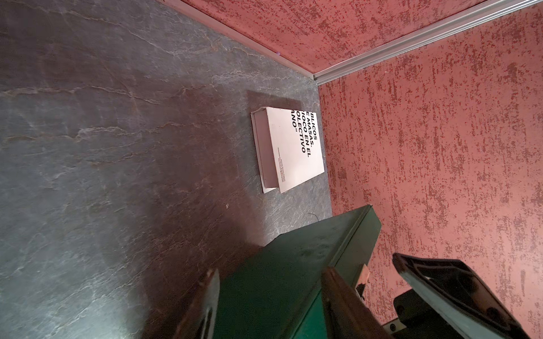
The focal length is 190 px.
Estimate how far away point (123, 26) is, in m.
0.220
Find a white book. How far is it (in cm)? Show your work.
Pixel: (285, 130)
Endpoints: (282, 109), (294, 186)
Span in pixels = sqrt((294 - 282)^2 + (186 - 109)^2) = 78 px
Real span: about 15.4 cm
Depth = focal length * real span / span in pixels = 190 * 15.4 / 78 = 37.5 cm
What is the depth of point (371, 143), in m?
0.635
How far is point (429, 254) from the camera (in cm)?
57.9
